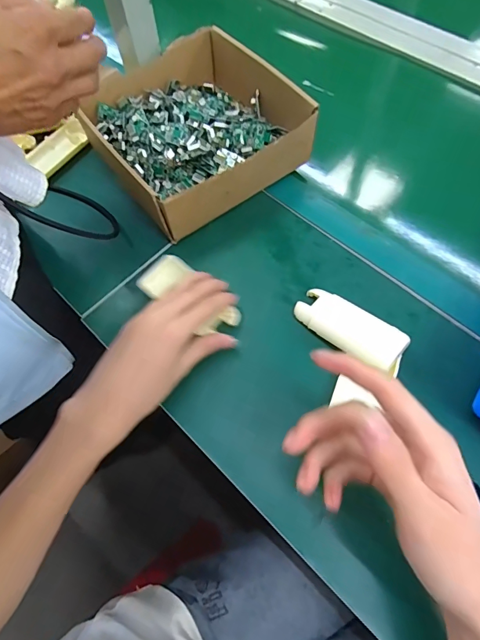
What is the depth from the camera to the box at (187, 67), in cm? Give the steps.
Edges: (121, 186), (293, 82)
True size across the view ≈ 23.2 cm
Apparent size = √((293 − 121)² + (186 − 82)²) = 201 px
Focal length ≈ 400 px
Depth = focal length × true size / apparent size = 400 × 23.2 / 201 = 46.2 cm
